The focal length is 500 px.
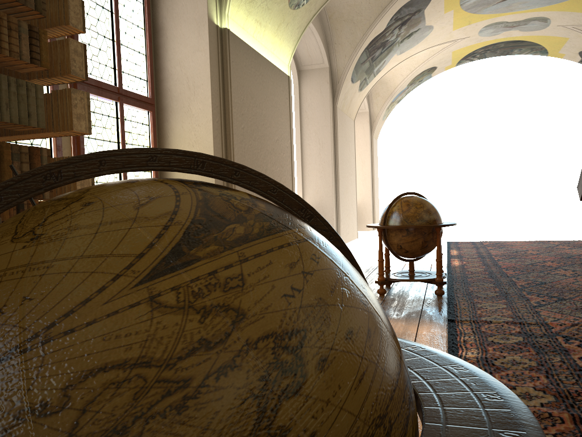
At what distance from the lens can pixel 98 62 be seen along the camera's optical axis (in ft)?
20.3

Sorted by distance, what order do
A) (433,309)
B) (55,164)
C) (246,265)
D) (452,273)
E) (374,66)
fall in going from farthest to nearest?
(374,66) → (452,273) → (433,309) → (55,164) → (246,265)

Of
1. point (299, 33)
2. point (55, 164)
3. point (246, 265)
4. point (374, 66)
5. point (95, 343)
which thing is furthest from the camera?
point (374, 66)

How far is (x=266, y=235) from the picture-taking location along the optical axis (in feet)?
2.38

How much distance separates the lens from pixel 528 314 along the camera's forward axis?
5.51 metres

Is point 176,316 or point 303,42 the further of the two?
point 303,42

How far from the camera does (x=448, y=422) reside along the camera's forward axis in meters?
0.79

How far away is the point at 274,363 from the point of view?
23.1 inches

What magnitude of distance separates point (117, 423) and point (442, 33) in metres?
19.3

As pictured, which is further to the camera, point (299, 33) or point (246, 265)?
point (299, 33)

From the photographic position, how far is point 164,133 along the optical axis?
24.4ft

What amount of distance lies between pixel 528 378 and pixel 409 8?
12.9 m

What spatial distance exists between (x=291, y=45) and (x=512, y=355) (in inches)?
314

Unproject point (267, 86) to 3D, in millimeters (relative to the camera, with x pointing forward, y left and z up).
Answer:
(9235, 422, 2596)

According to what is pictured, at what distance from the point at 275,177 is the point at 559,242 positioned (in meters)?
8.78

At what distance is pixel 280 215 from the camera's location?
0.82 m

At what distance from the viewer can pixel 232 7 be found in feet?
25.1

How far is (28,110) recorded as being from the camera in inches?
114

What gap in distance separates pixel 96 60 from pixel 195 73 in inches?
58.4

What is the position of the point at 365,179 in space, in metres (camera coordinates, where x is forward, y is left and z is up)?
(22.31, -3.28, 2.17)

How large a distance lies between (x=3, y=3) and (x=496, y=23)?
18.6 m

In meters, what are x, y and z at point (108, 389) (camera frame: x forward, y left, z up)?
(0.52, 0.19, -0.17)

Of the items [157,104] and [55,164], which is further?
[157,104]
